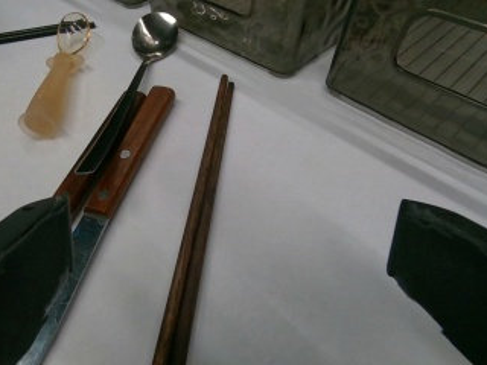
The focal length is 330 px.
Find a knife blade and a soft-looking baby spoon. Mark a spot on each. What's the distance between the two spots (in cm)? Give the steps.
Knife blade: pixel (120, 169), depth: about 16.9 cm
Soft-looking baby spoon: pixel (40, 120), depth: about 19.3 cm
Difference in the image plane: about 6.0 cm
Depth difference = 19.3 - 16.9 = 2.4 cm
Total distance = sqrt(difference in the image plane^2 + depth difference^2) = sqrt(6.0^2 + 2.4^2) = 6.5 cm
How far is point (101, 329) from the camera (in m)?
0.13
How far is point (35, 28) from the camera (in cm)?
28.8
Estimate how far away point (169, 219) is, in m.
0.16
